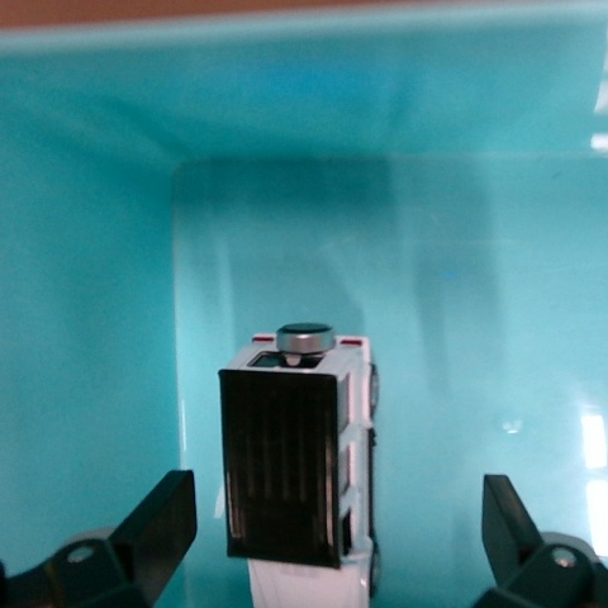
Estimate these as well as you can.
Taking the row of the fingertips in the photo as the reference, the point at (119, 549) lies below it.
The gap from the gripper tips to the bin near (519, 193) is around 0.12m.
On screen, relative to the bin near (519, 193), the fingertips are lower.
